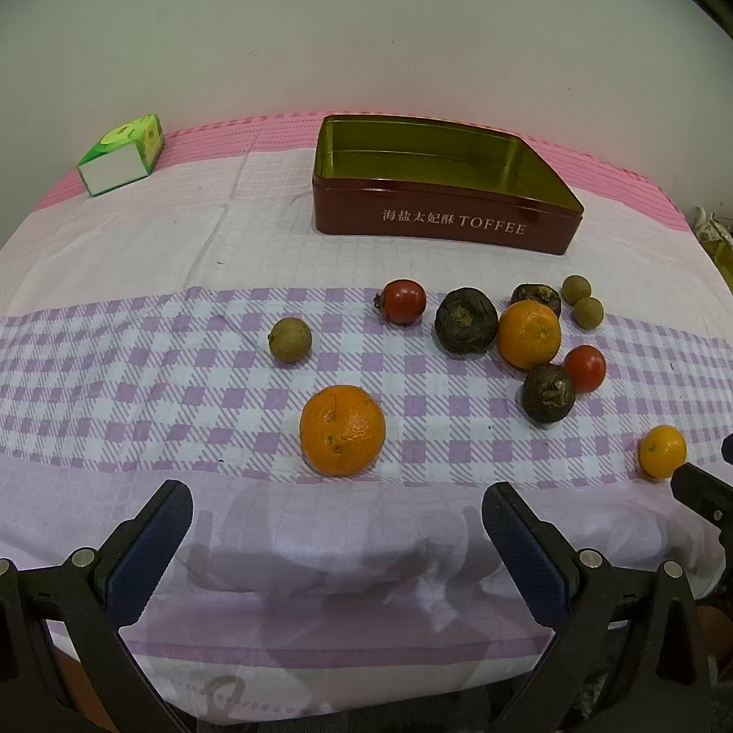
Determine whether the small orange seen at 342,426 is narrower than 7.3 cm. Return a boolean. True
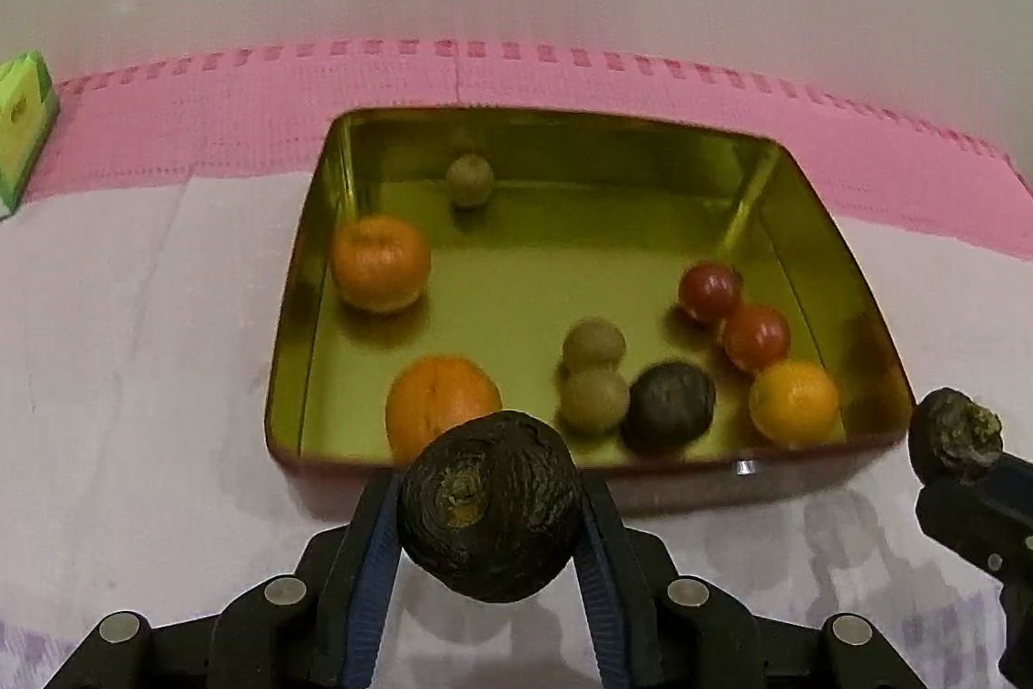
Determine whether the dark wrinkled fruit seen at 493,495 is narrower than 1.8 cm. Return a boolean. False
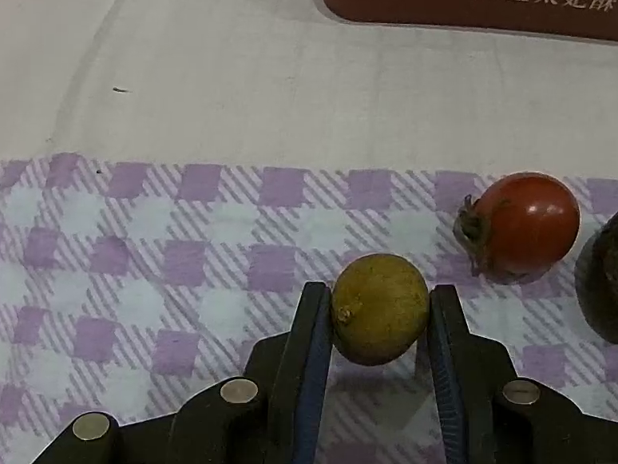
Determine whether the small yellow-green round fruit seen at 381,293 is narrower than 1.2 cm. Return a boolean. False
